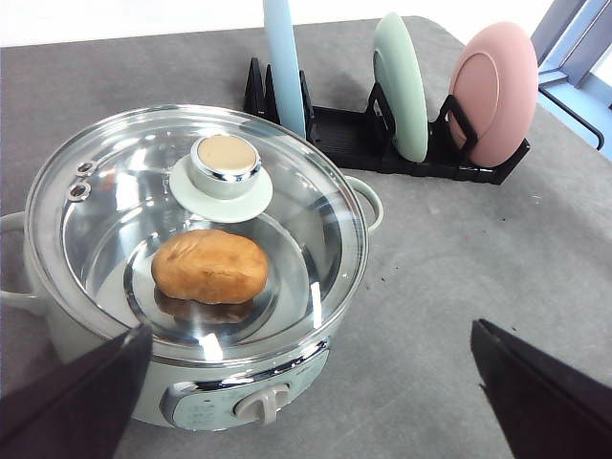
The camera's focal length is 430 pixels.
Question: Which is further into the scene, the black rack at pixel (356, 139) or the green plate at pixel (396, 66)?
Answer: Comparing how far the black rack at pixel (356, 139) and the green plate at pixel (396, 66) are from the camera, the farther is the black rack.

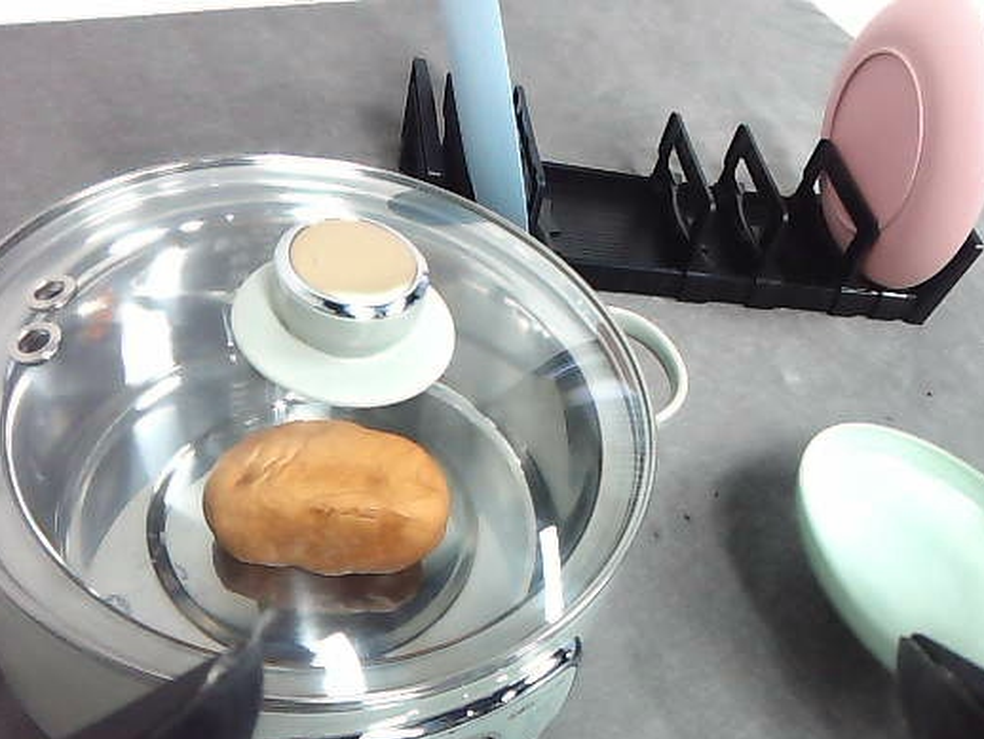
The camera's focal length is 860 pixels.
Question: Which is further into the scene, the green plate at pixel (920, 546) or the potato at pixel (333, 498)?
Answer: Comparing how far the green plate at pixel (920, 546) and the potato at pixel (333, 498) are from the camera, the farther is the green plate.

